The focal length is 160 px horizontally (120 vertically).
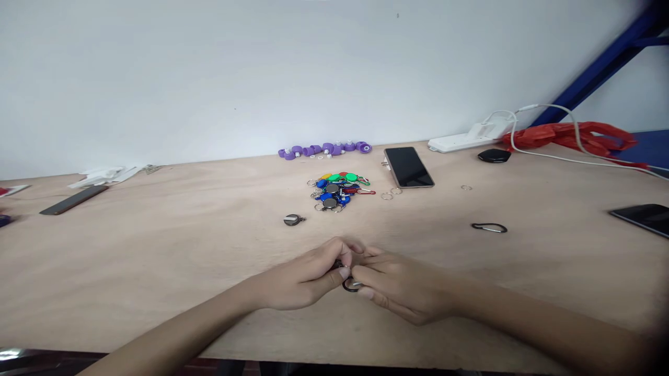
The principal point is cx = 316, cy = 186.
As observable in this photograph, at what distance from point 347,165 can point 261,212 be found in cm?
29.9

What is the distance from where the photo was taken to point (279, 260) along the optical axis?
273 mm

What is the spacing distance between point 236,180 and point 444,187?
0.55 m

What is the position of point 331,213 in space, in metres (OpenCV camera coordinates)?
(0.031, 0.077, 0.343)

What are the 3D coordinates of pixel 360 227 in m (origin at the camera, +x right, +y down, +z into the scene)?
(0.083, 0.103, 0.307)

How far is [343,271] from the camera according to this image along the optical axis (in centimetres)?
19.8

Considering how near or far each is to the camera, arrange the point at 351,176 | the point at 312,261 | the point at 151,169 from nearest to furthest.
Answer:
the point at 312,261 < the point at 351,176 < the point at 151,169

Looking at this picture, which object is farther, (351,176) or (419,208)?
(351,176)

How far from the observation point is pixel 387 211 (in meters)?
0.33

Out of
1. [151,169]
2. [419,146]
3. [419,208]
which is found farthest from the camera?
[151,169]

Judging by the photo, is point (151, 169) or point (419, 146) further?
point (151, 169)

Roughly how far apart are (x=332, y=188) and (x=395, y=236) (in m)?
0.17

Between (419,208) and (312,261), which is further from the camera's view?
(419,208)

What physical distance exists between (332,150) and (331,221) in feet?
1.07

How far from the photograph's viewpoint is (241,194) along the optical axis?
0.43 metres

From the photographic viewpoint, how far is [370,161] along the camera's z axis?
1.618 feet

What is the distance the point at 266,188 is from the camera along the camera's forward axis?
44.2 cm

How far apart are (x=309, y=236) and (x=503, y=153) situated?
1.819 feet

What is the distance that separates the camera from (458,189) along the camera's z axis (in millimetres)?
357

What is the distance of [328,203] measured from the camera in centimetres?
35.1

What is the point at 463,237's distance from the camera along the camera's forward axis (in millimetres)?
268

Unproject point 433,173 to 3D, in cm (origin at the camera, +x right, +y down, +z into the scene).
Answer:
(29.1, -4.3, 40.3)

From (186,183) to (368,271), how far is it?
60.1 cm
